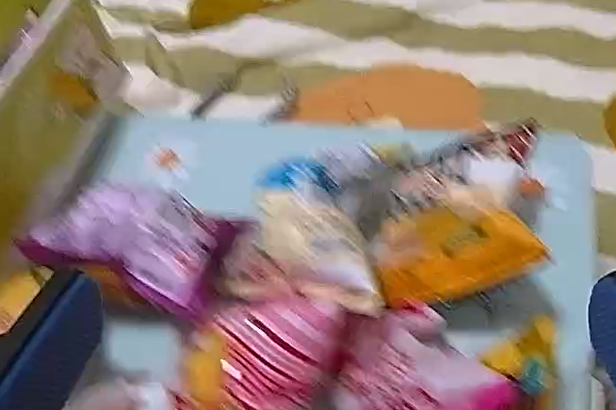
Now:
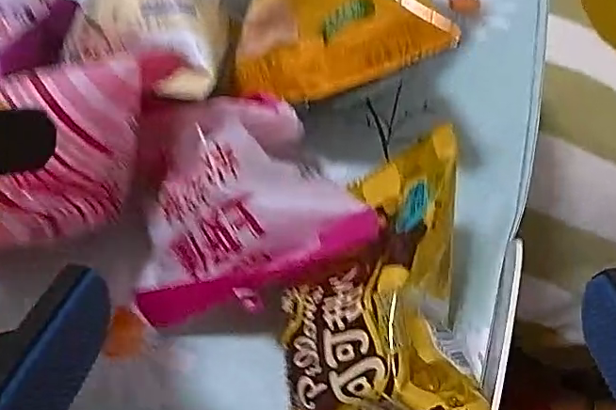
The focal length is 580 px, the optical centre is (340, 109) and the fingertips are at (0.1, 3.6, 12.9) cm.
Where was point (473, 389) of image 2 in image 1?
out of view
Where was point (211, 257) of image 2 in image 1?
out of view
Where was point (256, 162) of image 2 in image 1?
[423, 357]
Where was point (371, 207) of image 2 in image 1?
[505, 376]
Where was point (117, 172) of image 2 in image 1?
[319, 373]
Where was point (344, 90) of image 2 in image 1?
[466, 290]
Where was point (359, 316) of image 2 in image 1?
out of view
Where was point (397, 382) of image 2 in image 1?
out of view
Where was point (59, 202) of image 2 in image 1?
[288, 403]
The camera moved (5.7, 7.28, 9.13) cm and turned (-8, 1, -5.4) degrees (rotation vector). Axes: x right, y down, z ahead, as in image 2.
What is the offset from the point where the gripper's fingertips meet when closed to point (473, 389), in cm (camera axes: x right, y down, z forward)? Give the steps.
In image 1: out of view, so can't triangulate
Depth by eye ≈ 15.2 cm
Right of the camera ≈ 3.9 cm
Down from the camera ≈ 8.2 cm
Offset = (right, down, depth) − fingertips = (3.9, 8.2, 15.2) − (0.1, 3.6, 12.9) = (3.8, 4.6, 2.3) cm
Would closing now pinch that exact spot? no
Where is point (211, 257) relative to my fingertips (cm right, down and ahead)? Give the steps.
In image 1: out of view, so can't triangulate
Depth by eye ≈ 20.0 cm
Right of the camera ≈ -4.6 cm
Down from the camera ≈ 5.3 cm
Offset = (right, down, depth) − fingertips = (-4.6, 5.3, 20.0) − (0.1, 3.6, 12.9) = (-4.7, 1.7, 7.1) cm
Would closing now pinch that exact spot? no
